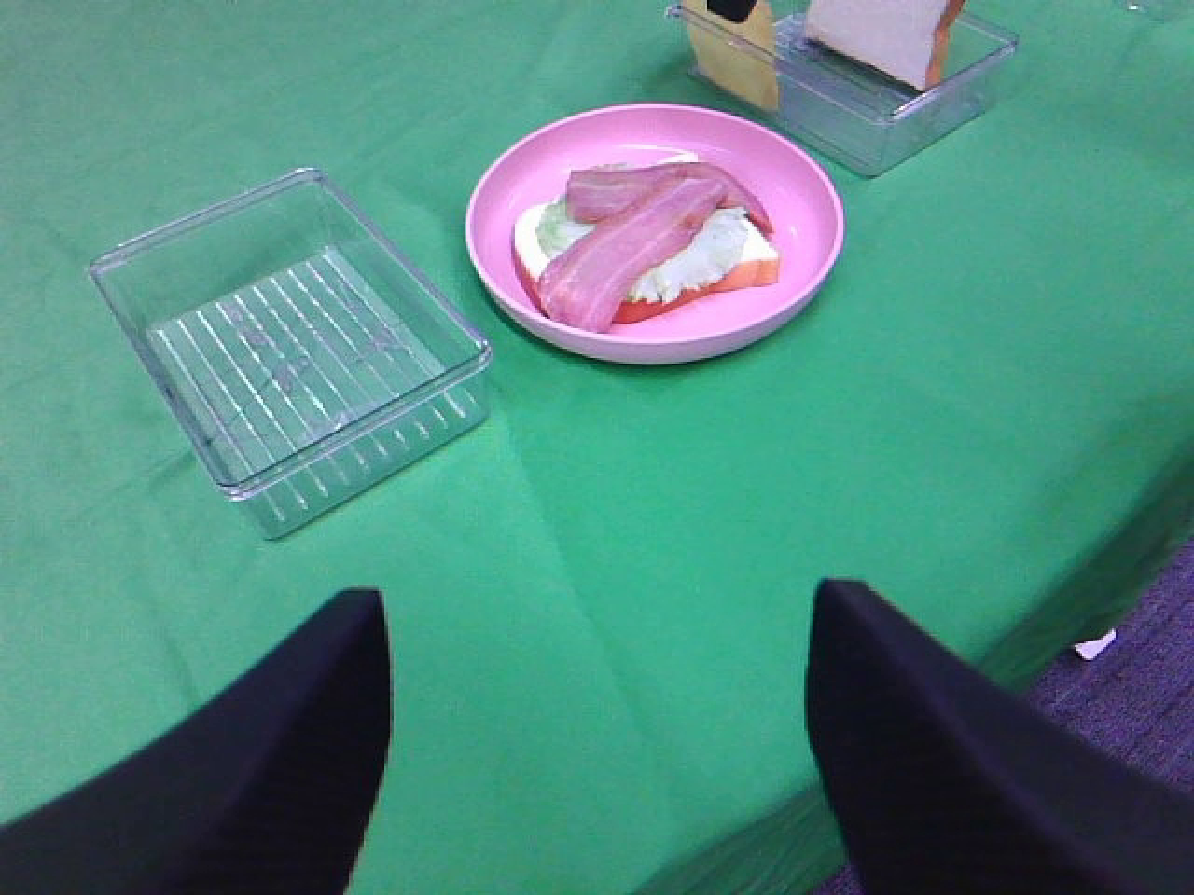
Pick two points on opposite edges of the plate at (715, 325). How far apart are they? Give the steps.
Actual size ≈ 20.8 cm
Opposite edges: (467, 234), (842, 234)
Size in the image = 842 - 467 = 375 px
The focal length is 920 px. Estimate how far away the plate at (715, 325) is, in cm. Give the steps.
Distance = focal length · actual size / size in the image = 920 · 20.8 / 375 = 51.0 cm
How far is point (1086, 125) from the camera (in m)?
0.61
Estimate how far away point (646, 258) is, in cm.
48.6
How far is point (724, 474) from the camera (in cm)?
43.6
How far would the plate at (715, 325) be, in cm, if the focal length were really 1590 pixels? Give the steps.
Distance = focal length · actual size / size in the image = 1590 · 20.8 / 375 = 88.2 cm
